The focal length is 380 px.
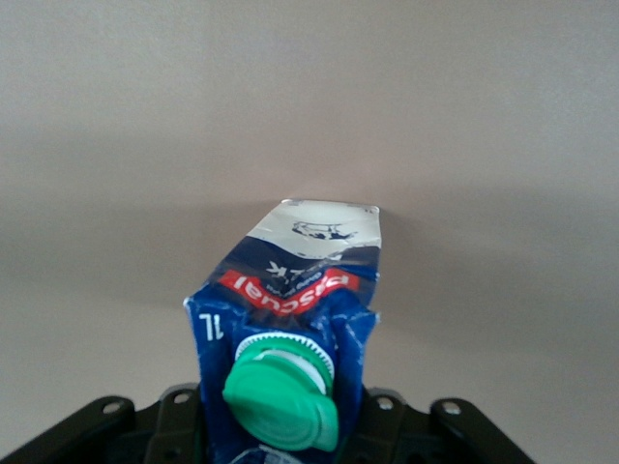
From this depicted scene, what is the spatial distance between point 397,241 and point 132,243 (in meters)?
0.219

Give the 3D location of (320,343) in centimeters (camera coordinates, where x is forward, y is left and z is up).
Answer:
(11.2, -0.3, -3.3)

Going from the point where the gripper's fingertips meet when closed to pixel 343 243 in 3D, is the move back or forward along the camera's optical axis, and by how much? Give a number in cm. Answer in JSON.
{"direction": "forward", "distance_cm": 3.9}

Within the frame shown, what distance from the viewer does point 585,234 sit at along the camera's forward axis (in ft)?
0.892

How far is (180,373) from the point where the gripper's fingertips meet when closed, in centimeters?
23.2

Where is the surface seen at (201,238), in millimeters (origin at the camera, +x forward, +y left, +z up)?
(307, 90, -4)

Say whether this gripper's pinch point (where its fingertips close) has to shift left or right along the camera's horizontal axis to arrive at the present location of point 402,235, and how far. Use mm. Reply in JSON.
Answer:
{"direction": "right", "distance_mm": 80}

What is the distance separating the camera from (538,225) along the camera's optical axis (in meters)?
0.274

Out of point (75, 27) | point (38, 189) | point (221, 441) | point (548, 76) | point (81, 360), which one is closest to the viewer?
point (221, 441)

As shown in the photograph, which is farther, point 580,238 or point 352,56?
point 580,238

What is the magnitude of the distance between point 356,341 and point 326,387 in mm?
16

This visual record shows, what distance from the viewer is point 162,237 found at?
310 mm

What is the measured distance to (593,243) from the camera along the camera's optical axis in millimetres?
273

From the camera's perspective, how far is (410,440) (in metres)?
0.105

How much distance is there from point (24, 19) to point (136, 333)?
0.261 meters

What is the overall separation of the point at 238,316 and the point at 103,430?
4.7 centimetres

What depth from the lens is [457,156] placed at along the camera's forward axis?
0.265 meters

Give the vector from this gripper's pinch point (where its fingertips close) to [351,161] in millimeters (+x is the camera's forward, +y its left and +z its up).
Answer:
(111, -40, 112)

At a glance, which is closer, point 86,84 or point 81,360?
point 86,84

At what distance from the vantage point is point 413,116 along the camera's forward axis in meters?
0.260

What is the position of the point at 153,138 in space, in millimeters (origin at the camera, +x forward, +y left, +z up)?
(285, 122, 73)

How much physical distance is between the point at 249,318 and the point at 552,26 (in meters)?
0.261

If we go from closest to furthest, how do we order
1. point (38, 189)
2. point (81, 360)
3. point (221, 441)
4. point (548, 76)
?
1. point (221, 441)
2. point (548, 76)
3. point (38, 189)
4. point (81, 360)

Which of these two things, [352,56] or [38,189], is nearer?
[352,56]

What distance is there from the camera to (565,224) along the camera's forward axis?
0.272 m

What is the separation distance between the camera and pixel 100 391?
1.215 ft

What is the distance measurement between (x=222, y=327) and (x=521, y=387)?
30.6 centimetres
